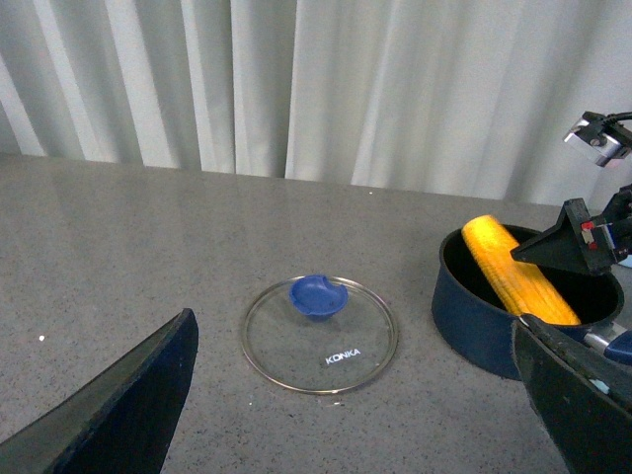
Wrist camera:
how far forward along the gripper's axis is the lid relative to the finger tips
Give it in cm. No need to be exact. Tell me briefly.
24 cm along the approach axis.
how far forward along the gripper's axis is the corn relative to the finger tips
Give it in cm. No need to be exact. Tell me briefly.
21 cm along the approach axis.
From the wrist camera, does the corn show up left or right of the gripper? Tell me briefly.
Right, as far as I can tell.
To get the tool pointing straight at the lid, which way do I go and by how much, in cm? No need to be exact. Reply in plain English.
0 cm to the left and 23 cm down, then it's aligned.
